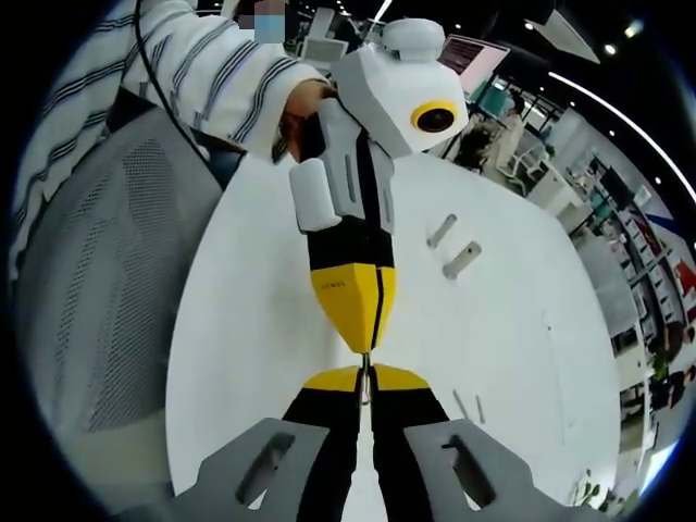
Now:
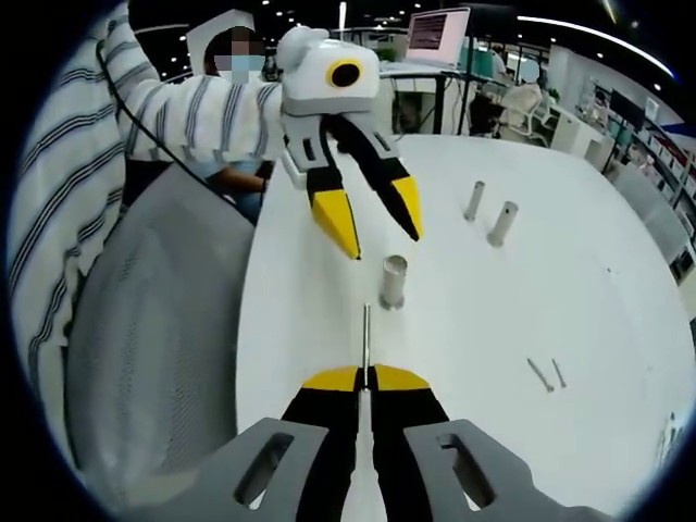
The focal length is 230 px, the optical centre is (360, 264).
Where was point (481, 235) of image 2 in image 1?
[438, 264]
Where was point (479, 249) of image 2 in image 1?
[432, 277]
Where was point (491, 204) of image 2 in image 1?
[455, 239]
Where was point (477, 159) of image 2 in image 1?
[456, 190]
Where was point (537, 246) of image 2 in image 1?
[488, 289]
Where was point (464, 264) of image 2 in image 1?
[415, 288]
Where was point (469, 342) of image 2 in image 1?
[403, 362]
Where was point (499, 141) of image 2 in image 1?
[482, 179]
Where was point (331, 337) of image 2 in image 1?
[272, 327]
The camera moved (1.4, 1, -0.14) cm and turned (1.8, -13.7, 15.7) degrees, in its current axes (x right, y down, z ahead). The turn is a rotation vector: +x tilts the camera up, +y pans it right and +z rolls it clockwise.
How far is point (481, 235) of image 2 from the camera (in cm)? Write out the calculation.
In image 1: (438, 264)
Lens distortion: too large to triangulate
Depth ≈ 28.7 cm
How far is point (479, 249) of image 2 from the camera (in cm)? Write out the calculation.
In image 1: (432, 277)
Lens distortion: too large to triangulate
Depth ≈ 27.2 cm
